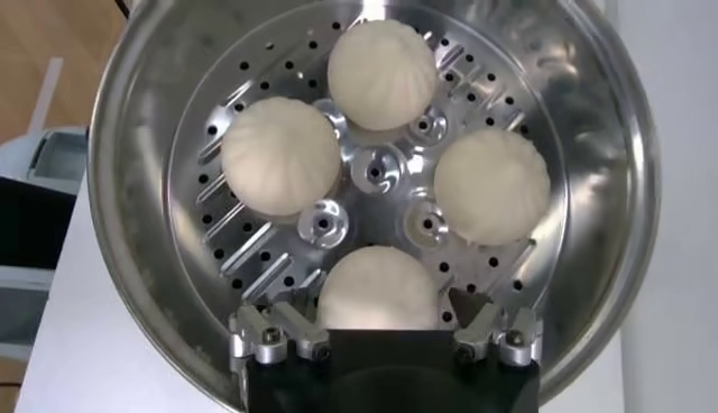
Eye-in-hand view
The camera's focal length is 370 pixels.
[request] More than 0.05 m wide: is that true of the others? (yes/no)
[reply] Yes
